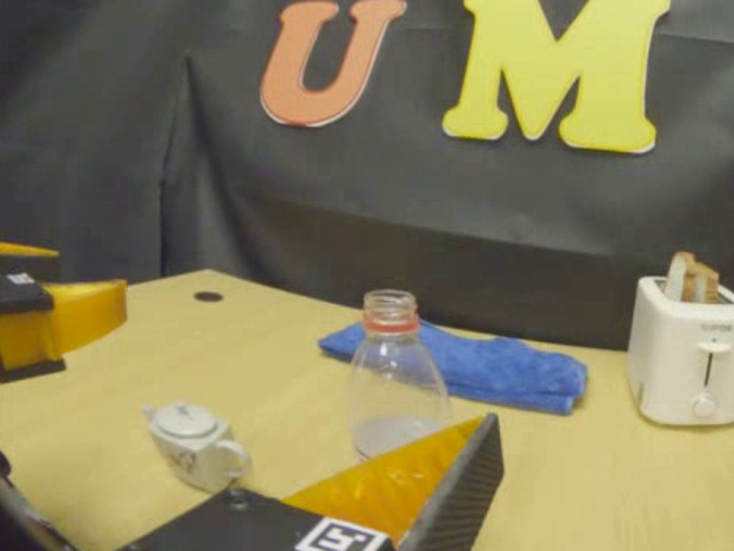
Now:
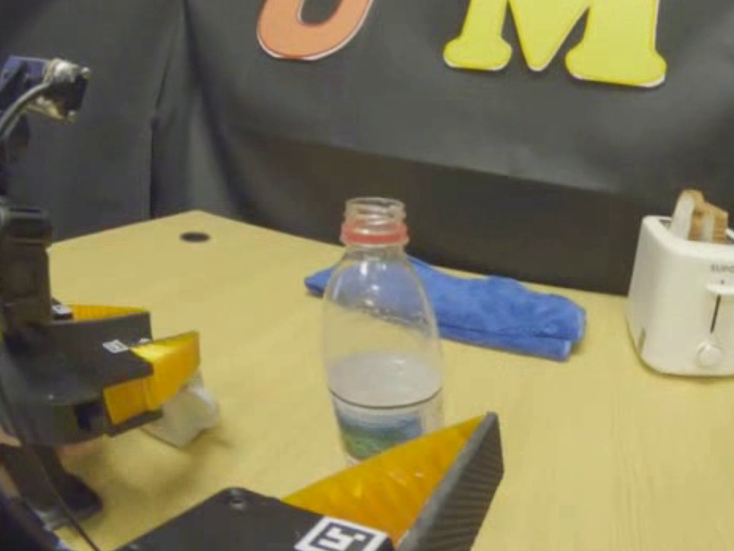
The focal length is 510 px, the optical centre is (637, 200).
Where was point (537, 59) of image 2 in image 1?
[532, 128]
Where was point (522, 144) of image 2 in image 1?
[522, 208]
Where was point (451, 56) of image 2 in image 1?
[450, 125]
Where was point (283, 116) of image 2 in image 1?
[290, 178]
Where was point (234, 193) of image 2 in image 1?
[245, 255]
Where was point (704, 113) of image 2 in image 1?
[694, 175]
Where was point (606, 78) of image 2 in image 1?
[599, 145]
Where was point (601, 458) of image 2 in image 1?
[604, 506]
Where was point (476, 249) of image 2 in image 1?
[482, 311]
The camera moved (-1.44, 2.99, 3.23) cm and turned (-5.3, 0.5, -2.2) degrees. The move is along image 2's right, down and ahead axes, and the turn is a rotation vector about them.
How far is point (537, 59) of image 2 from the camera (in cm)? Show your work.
Match in image 1: (532, 128)
Lens distortion: too large to triangulate
Depth by eye: about 73.9 cm
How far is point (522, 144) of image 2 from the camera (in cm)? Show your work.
Match in image 1: (522, 208)
Lens distortion: too large to triangulate
Depth by eye: about 74.7 cm
